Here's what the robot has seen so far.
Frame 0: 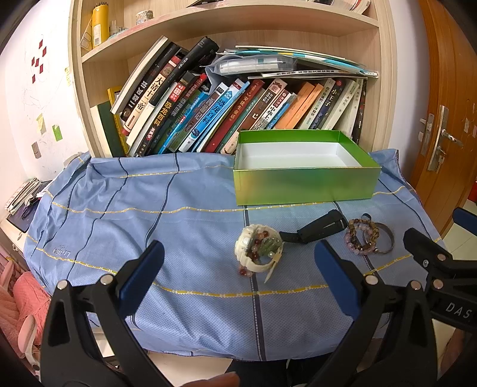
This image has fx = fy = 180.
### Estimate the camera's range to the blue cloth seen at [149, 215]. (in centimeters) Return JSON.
{"result_cm": 32.6}

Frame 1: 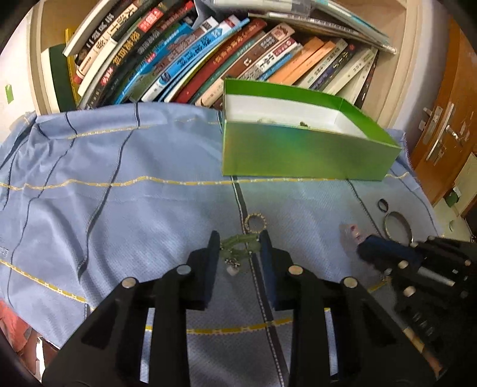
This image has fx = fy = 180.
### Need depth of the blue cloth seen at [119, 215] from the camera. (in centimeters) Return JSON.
{"result_cm": 16.5}

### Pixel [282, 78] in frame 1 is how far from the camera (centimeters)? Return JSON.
{"result_cm": 32.2}

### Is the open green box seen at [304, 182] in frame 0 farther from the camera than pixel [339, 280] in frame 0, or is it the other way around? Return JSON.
{"result": "open green box seen at [304, 182] in frame 0"}

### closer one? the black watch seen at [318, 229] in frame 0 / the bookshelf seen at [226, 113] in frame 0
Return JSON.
{"result": "black watch"}

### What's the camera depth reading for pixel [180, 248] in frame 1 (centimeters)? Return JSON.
{"result_cm": 15.0}

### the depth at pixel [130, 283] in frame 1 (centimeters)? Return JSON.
{"result_cm": 6.5}

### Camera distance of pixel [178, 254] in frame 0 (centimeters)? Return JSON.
{"result_cm": 24.7}

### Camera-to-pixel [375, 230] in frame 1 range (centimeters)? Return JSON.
{"result_cm": 18.1}

